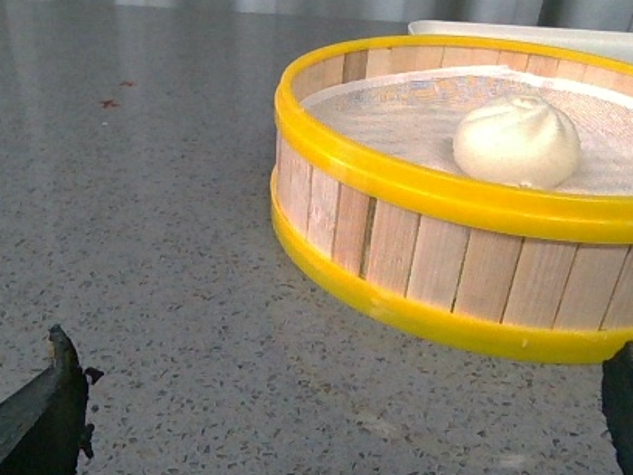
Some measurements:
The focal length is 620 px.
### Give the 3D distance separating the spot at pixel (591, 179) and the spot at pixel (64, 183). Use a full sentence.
The straight-line distance between the spot at pixel (591, 179) and the spot at pixel (64, 183) is 27.3 cm.

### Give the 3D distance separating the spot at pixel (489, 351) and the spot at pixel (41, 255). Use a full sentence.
The straight-line distance between the spot at pixel (489, 351) and the spot at pixel (41, 255) is 19.4 cm.

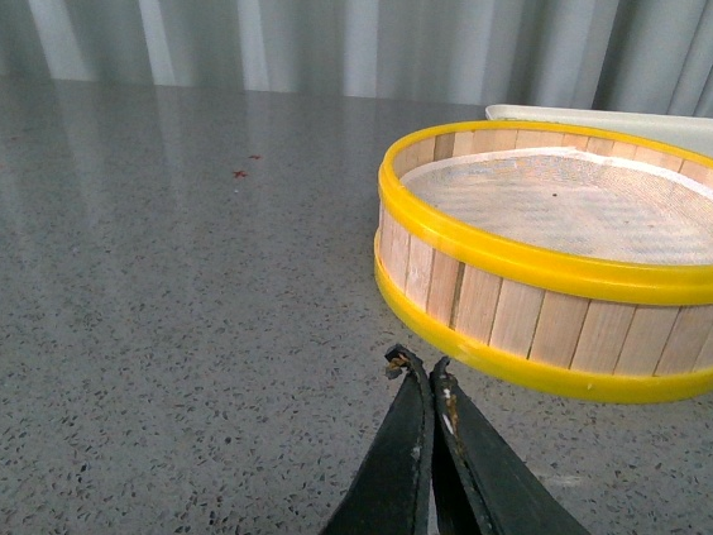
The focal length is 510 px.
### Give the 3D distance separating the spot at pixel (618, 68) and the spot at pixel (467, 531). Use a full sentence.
The straight-line distance between the spot at pixel (618, 68) and the spot at pixel (467, 531) is 79.5 cm.

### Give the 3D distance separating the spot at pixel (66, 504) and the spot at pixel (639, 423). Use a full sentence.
The straight-line distance between the spot at pixel (66, 504) and the spot at pixel (639, 423) is 22.1 cm.

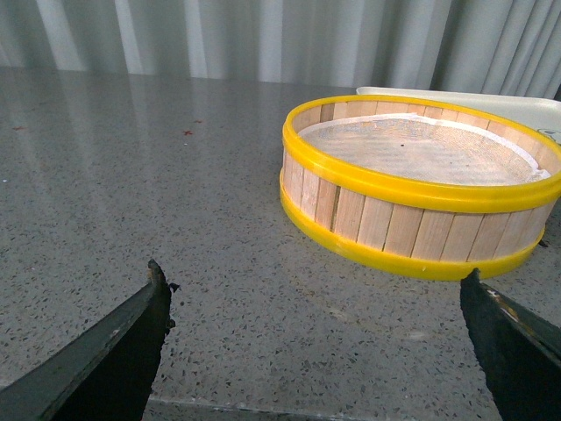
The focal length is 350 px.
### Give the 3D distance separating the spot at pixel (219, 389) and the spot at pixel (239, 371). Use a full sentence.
The straight-line distance between the spot at pixel (219, 389) and the spot at pixel (239, 371) is 1.3 cm.

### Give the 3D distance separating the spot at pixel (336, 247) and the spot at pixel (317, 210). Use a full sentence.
The straight-line distance between the spot at pixel (336, 247) and the spot at pixel (317, 210) is 2.9 cm.

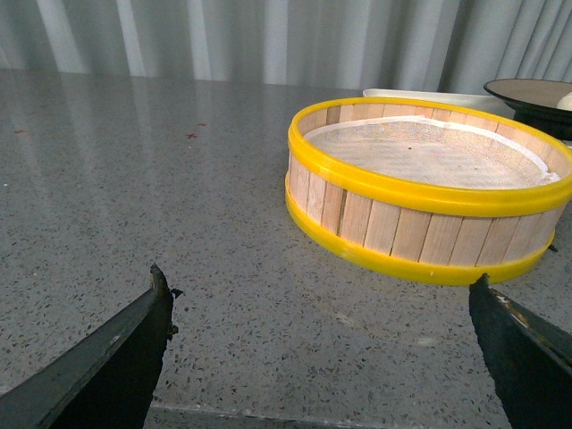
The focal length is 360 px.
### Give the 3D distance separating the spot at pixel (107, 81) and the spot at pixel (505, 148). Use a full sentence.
The straight-line distance between the spot at pixel (107, 81) and the spot at pixel (505, 148) is 71.9 cm.

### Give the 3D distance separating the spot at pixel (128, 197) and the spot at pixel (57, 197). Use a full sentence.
The straight-line distance between the spot at pixel (128, 197) and the spot at pixel (57, 197) is 6.0 cm.

